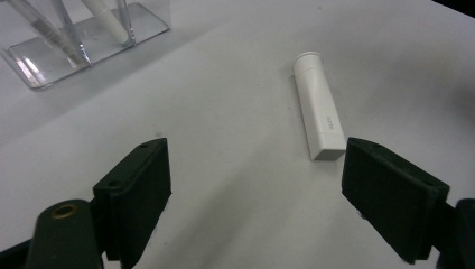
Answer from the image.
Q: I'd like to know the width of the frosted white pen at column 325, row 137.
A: Approximately 24 mm
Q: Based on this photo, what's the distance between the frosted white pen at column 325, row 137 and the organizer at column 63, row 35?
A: Approximately 190 mm
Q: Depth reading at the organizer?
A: Approximately 163 mm
